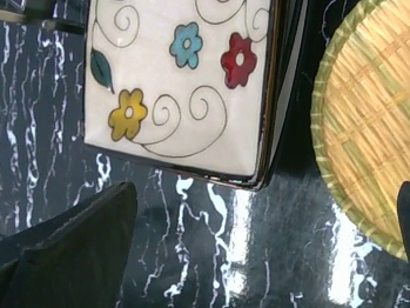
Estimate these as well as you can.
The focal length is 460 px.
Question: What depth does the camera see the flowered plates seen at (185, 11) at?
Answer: 35.1 centimetres

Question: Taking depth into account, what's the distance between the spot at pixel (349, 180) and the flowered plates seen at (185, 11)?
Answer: 17.7 centimetres

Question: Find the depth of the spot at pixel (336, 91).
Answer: 29.3 centimetres

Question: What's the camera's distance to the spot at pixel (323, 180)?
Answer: 29.9 centimetres

